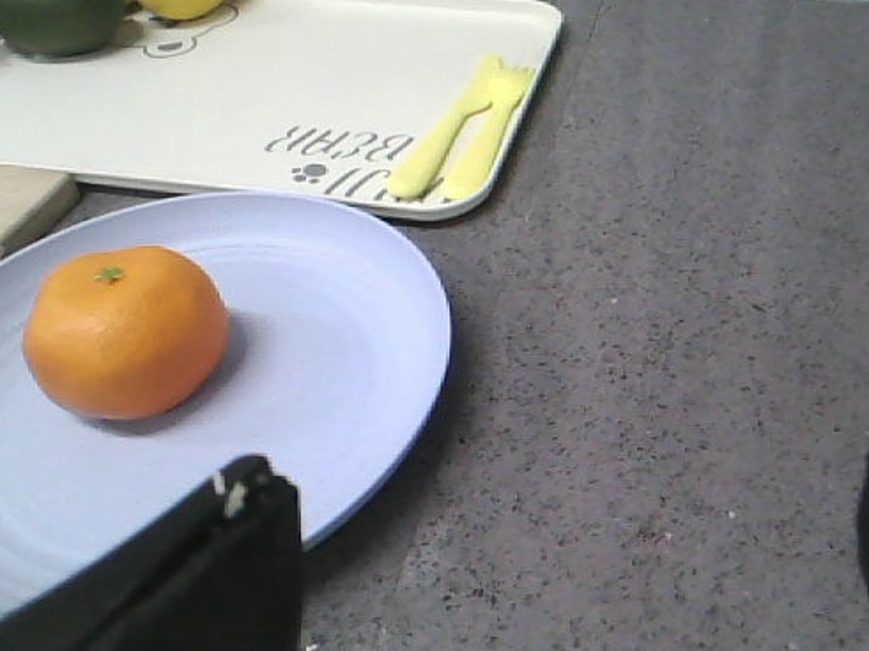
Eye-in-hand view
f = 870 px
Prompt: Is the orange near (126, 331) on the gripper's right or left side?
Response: Left.

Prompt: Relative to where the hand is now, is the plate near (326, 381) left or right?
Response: Left.

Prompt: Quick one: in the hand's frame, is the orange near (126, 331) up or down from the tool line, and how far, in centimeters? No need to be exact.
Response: Down 6 centimetres.

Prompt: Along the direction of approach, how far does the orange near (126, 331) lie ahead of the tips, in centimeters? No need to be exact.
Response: About 20 centimetres.

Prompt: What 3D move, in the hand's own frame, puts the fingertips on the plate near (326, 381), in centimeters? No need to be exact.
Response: Left 10 centimetres, then down 10 centimetres, then forward 23 centimetres.

